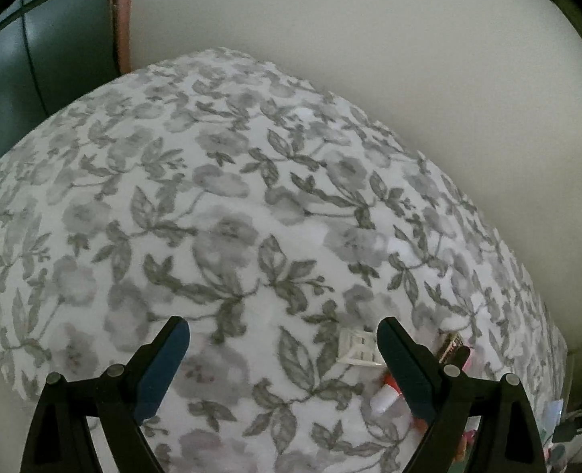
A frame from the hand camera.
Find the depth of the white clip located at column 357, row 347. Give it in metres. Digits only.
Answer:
0.205
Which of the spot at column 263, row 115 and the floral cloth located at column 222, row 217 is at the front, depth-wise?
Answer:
floral cloth located at column 222, row 217
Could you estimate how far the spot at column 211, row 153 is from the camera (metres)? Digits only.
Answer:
0.286
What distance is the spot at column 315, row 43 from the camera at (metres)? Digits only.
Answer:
0.413
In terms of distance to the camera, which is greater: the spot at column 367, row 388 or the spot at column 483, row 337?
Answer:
spot at column 483, row 337
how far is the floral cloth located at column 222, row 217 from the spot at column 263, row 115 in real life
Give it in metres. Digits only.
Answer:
0.205
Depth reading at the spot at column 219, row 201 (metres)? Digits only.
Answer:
0.247
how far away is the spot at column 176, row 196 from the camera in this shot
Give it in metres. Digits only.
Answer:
0.241
